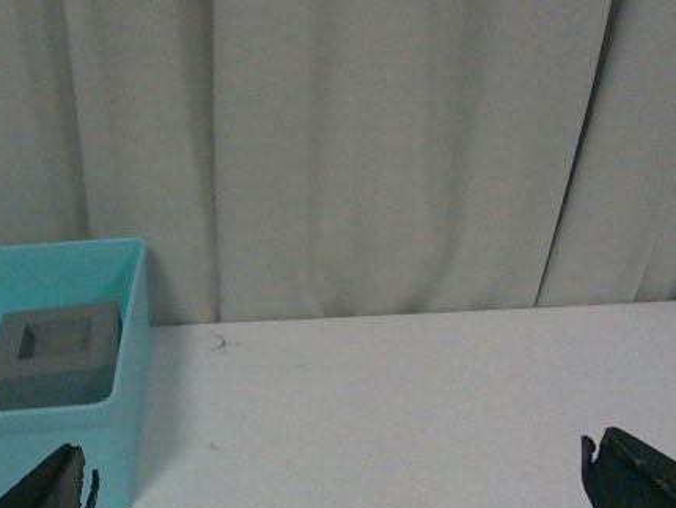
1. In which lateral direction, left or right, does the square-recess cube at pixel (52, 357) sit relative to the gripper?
The square-recess cube at pixel (52, 357)? left.
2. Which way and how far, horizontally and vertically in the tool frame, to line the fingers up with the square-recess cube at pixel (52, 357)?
Move the gripper 15.5 centimeters to the left and 17.7 centimeters down.
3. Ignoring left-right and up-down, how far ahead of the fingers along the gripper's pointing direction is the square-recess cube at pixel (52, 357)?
Approx. 28.4 centimeters.
